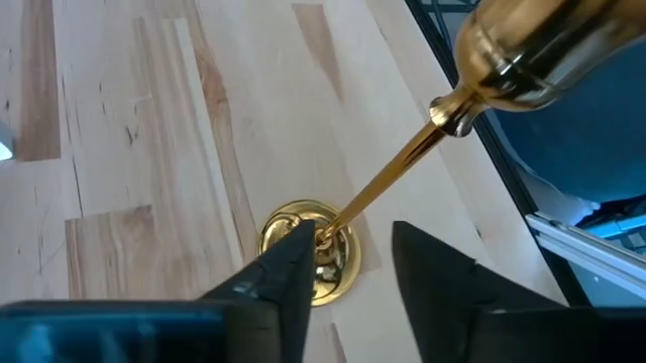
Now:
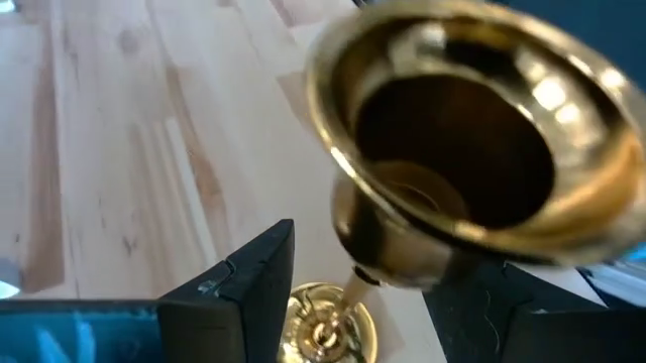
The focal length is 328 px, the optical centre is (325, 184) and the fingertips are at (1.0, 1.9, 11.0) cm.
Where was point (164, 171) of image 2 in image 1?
[170, 70]
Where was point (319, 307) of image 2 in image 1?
[307, 217]
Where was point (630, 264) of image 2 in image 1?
[570, 228]
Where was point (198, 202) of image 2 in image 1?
[203, 106]
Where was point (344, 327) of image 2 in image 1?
[337, 242]
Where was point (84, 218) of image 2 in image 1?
[82, 102]
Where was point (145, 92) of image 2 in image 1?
out of view
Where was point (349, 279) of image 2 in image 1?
[347, 206]
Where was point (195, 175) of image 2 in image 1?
[202, 81]
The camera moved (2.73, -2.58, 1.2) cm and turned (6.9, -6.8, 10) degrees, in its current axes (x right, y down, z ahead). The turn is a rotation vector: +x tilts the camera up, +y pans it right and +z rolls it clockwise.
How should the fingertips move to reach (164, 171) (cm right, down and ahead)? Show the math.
Same point in image 1: (170, 70)
Lens distortion: small
With the camera's turn undone = (170, 70) rotated by (-6.9, 6.8, -10) degrees = (206, 140)
Parallax in x = 206 − 164 = 42 px
Pixels from centre = 206 − 325 = -119 px
Depth = (focal length × move right − pixels from centre × move ahead) / parallax = (328 × 2.73 − (-119) × 1.2) / 42 = (895.44 − (-142.8)) / 42 = 1038.24 / 42 = 24.7 cm
Right of the camera ≈ -12.3 cm
Down from the camera ≈ -0.9 cm
Offset = (right, down, depth) − fingertips = (-12.3, -0.9, 24.7) − (1.0, 1.9, 11.0) = (-13.3, -2.8, 13.7) cm
Between the fingers? no
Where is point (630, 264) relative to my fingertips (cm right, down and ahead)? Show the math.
Same point in image 1: (570, 228)
Lens distortion: small
With the camera's turn undone = (570, 228) rotated by (-6.9, 6.8, -10) degrees = (650, 223)
Parallax in y = 223 − 264 = -41 px
Pixels from centre = 223 − 184 = 39 px
Depth = (focal length × move down − pixels from centre × move ahead) / parallax = (328 × (-2.58) − 39 × 1.2) / (-41) = (-846.24 − 46.8) / (-41) = -893.04 / (-41) = 21.8 cm
Right of the camera ≈ 20.5 cm
Down from the camera ≈ 5.4 cm
Offset = (right, down, depth) − fingertips = (20.5, 5.4, 21.8) − (1.0, 1.9, 11.0) = (19.5, 3.5, 10.8) cm
Between the fingers? no
